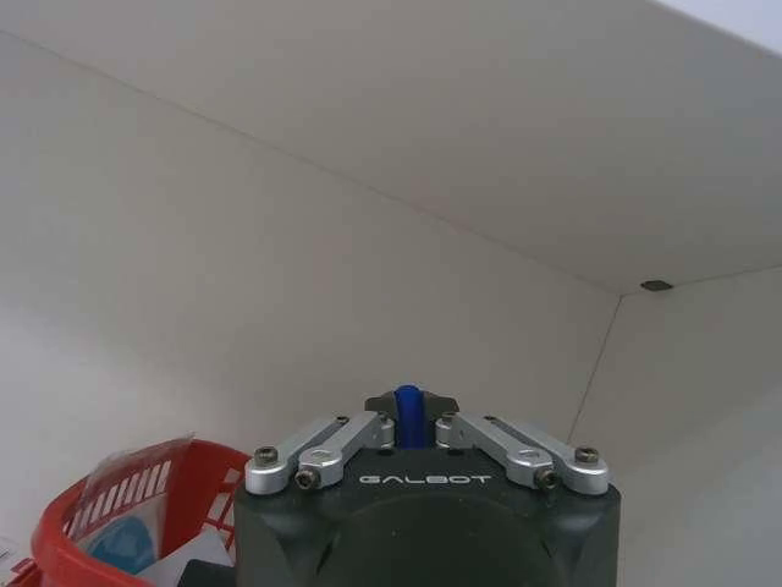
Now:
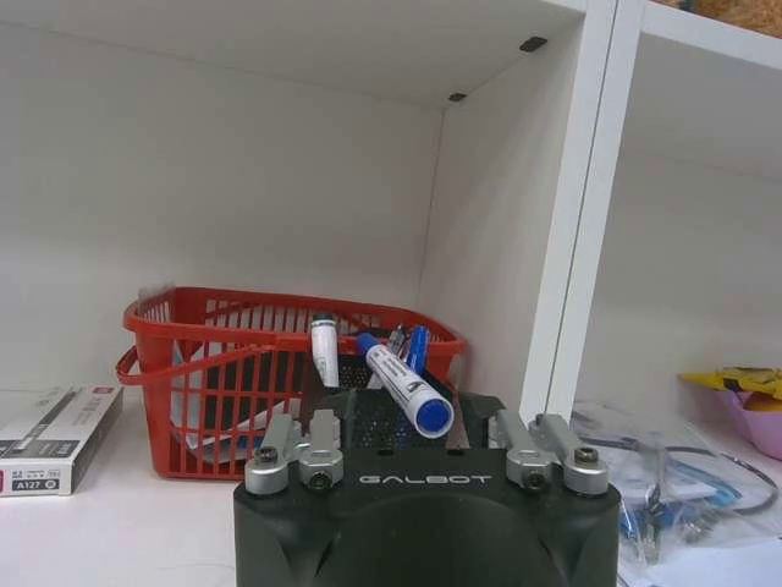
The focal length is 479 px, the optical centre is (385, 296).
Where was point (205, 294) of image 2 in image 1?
[231, 458]
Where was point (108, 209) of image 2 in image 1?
[154, 312]
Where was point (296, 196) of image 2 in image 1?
[392, 358]
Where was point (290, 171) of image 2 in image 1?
[393, 325]
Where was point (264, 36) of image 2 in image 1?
[413, 147]
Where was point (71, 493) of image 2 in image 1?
out of view
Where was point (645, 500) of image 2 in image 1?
out of view
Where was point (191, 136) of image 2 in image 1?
[285, 250]
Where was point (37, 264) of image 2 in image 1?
[46, 355]
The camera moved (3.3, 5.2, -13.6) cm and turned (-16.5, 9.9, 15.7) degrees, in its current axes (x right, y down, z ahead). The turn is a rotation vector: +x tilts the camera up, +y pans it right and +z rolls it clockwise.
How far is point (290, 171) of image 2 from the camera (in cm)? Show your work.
In image 1: (393, 325)
Lens distortion: small
Corrected for the turn = (393, 325) rotated by (16.5, -9.9, -15.7) degrees = (298, 194)
Parallax in y = 194 - 171 = 23 px
Pixels from centre = 194 - 296 = -102 px
Depth = (focal length * move down - pixels from centre * move ahead) / parallax = (479 * 5.2 - (-102) * (-13.6)) / 23 = (2490.8 - 1387.2) / 23 = 1103.6 / 23 = 48.0 cm
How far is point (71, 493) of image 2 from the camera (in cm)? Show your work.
In image 1: out of view, so can't triangulate
Estimated depth ≈ 29.9 cm
